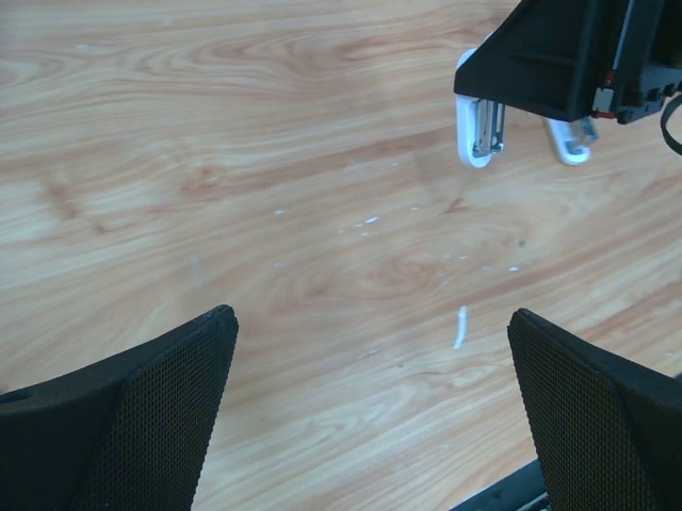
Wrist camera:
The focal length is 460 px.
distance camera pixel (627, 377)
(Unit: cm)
Around 8.5 cm
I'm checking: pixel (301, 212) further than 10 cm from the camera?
Yes
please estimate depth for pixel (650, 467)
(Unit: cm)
Around 7.1 cm
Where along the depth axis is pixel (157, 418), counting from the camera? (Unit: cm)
Around 10.0 cm
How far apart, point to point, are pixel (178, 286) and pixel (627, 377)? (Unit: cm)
Around 27.7 cm
